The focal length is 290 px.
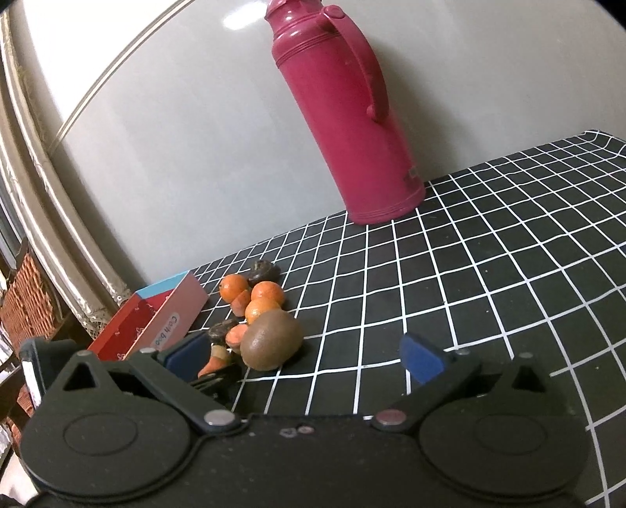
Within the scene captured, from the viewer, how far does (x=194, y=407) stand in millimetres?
58

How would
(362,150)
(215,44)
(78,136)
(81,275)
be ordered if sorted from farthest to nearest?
(81,275) > (78,136) > (215,44) > (362,150)

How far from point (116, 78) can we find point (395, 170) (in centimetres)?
64.3

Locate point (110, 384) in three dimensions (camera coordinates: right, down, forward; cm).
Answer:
(-5.2, 3.2, 5.9)

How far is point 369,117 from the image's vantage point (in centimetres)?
33.1

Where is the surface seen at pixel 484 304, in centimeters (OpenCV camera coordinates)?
(14.3, 3.2, 20.1)

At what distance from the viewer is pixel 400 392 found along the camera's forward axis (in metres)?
0.178

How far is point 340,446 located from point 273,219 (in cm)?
54.9

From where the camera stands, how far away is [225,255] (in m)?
0.649

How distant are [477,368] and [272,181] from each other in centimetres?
51.4

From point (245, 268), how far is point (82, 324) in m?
0.612

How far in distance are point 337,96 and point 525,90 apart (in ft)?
1.195

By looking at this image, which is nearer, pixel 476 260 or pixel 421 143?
pixel 476 260

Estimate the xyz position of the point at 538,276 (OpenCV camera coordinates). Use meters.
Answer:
(0.196, 0.009, 0.189)

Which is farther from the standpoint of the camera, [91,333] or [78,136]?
[91,333]

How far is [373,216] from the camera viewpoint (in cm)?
40.6

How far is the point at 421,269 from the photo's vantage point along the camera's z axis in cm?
27.8

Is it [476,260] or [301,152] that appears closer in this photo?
[476,260]

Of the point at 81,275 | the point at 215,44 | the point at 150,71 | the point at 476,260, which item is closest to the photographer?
the point at 476,260

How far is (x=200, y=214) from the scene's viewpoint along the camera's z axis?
606 mm

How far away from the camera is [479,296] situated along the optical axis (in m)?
0.211

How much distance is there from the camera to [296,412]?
0.203 meters

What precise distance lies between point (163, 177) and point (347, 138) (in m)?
0.436
